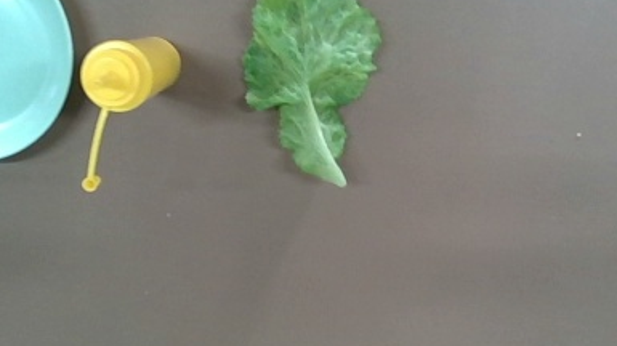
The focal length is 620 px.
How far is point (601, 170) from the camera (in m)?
0.559
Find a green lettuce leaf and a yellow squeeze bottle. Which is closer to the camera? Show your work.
Green lettuce leaf: at (313, 45), depth ≈ 52.6 cm
Yellow squeeze bottle: at (120, 72), depth ≈ 40.2 cm
Compare the depths: 40.2 < 52.6
Closer to the camera: yellow squeeze bottle
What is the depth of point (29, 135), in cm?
54.7
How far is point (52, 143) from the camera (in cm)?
57.4
